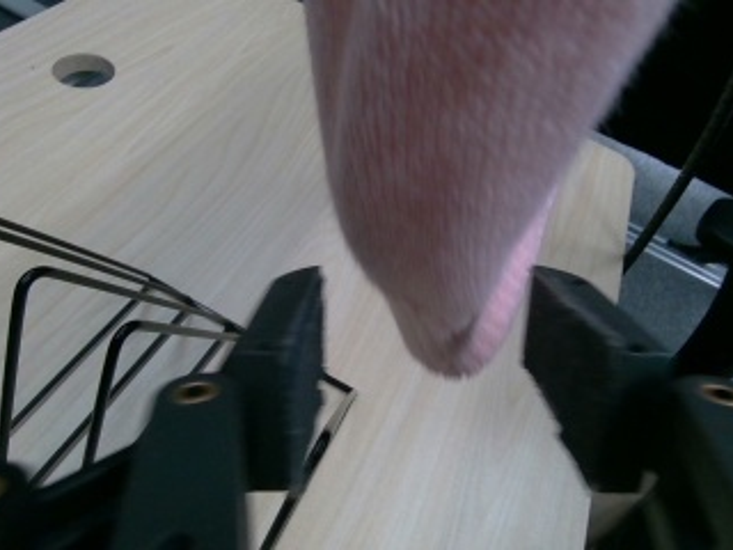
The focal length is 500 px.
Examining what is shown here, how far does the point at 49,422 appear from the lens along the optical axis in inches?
11.36

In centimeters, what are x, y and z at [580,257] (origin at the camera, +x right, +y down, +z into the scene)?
(19.9, -1.6, 45.3)

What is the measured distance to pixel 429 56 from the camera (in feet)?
0.28

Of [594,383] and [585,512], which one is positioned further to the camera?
[585,512]

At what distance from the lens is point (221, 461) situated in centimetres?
5.7

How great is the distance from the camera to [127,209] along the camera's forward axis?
379 mm

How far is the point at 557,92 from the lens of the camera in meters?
0.09

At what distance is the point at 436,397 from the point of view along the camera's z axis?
0.34 metres

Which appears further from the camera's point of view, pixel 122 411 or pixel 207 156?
pixel 207 156

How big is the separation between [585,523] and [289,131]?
39.2 centimetres

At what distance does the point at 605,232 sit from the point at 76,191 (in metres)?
0.46

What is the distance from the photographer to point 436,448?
325 mm

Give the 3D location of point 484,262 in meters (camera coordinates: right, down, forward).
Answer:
(0.026, -0.003, 0.108)

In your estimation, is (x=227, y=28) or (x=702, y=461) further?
(x=227, y=28)

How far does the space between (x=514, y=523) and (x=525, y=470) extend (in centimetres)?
3.5

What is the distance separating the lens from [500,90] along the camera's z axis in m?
0.08

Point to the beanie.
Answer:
(459,230)

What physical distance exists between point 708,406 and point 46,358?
344mm
